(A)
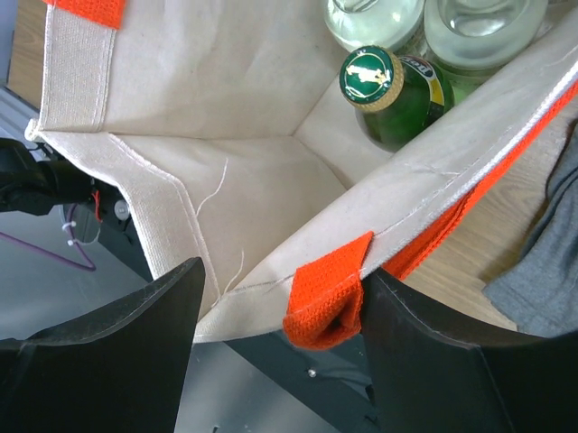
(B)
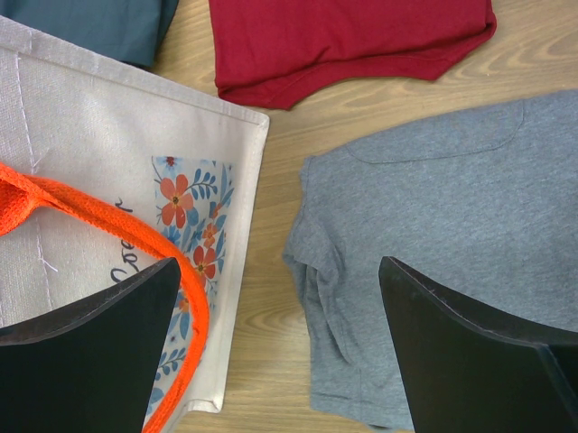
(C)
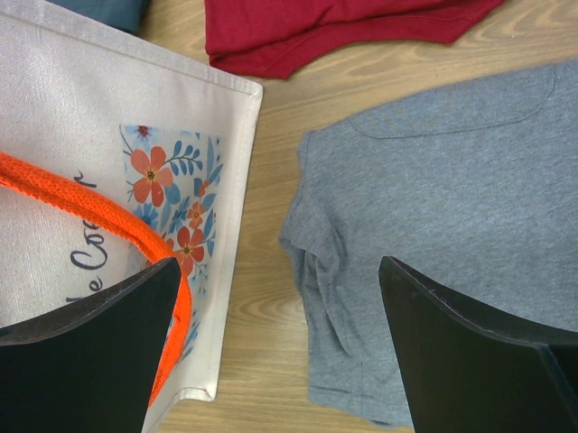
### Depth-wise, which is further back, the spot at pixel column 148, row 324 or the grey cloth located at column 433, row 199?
the grey cloth located at column 433, row 199

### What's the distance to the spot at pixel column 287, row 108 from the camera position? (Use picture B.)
37.2 centimetres

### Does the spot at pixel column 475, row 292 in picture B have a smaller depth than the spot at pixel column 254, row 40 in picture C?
yes

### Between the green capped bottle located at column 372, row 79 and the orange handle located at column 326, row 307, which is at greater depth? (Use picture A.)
the green capped bottle

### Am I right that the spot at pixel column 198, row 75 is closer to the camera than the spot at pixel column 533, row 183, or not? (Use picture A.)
yes

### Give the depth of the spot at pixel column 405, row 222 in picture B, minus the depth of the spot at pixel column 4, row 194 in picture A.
-9.6 centimetres

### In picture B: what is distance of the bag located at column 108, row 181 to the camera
21.1 centimetres

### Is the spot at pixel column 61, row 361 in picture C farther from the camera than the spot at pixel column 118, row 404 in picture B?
no

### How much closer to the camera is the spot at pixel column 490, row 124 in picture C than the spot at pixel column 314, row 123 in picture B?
11.0 centimetres

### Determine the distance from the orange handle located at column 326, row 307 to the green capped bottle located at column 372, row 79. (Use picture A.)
10.3 centimetres

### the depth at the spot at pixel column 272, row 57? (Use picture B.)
36.4 centimetres

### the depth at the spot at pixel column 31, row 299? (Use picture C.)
16.4 centimetres

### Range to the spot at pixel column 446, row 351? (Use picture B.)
8.6 centimetres

